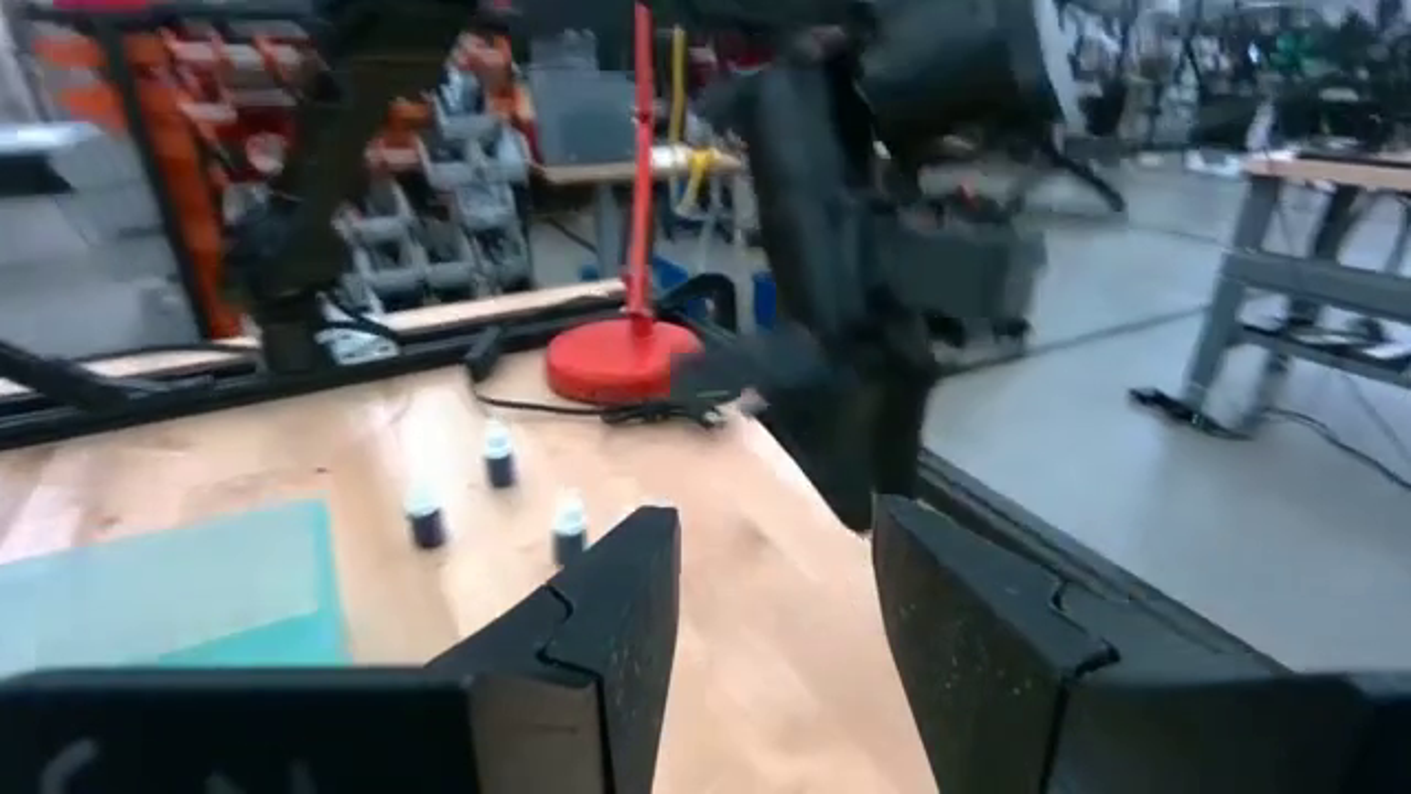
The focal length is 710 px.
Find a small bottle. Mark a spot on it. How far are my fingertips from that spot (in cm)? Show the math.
Where the fingertips would meet: at (778, 523), depth ≈ 10.9 cm
Small bottle: at (497, 453), depth ≈ 49.1 cm
Forward = object depth − fingertip depth = 49.1 − 10.9 = 38.2 cm
Right of the fingertips ≈ -15.7 cm
Down from the fingertips ≈ 1.7 cm
Straight-line distance = √(forward² + right² + down²) = √(38.2² + (-15.7)² + 1.7²) = 41.3 cm
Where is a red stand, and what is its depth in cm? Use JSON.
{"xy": [609, 356], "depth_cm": 64.1}
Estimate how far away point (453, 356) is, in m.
0.688
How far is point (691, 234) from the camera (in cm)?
325.9
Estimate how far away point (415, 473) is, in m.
0.518
